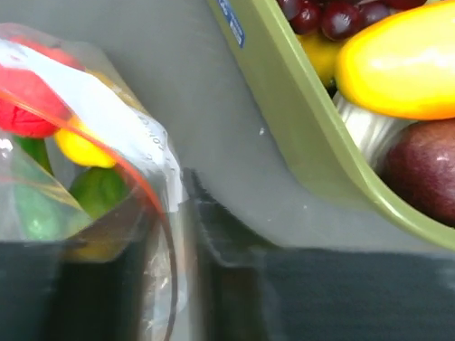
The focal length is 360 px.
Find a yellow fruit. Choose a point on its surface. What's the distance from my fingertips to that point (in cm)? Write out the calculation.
Where the fingertips would meet: at (171, 175), depth ≈ 14.9 cm
Yellow fruit: at (407, 61), depth ≈ 16.2 cm
Forward = object depth − fingertip depth = 16.2 − 14.9 = 1.3 cm
Right of the fingertips ≈ 10.9 cm
Down from the fingertips ≈ -5.1 cm
Distance = √(forward² + right² + down²) = √(1.3² + 10.9² + (-5.1)²) = 12.1 cm
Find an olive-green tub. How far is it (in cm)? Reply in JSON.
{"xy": [284, 88], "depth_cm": 20.4}
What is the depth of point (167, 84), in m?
0.34
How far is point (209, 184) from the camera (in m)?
0.32
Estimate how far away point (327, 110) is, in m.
0.17
